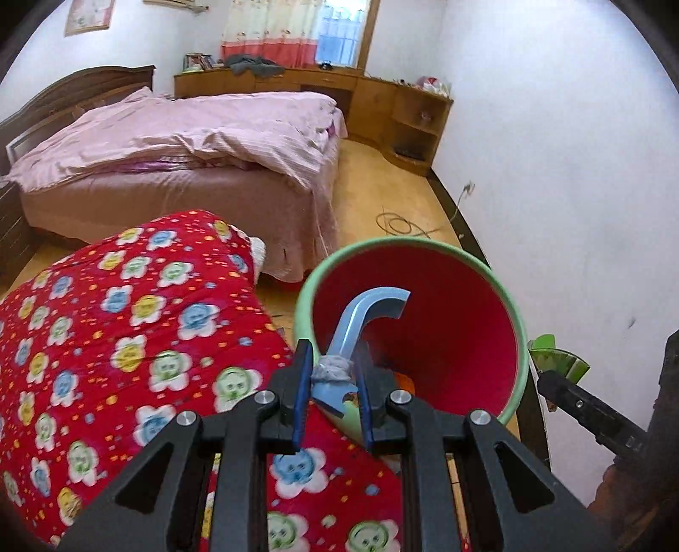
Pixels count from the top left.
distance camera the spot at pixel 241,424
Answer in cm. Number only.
6.4
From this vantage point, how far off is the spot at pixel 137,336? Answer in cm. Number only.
17.9
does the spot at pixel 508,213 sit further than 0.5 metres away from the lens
yes
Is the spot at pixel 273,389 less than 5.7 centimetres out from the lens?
no
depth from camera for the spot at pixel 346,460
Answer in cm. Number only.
14.5
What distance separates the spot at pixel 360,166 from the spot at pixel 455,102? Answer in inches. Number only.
40.3
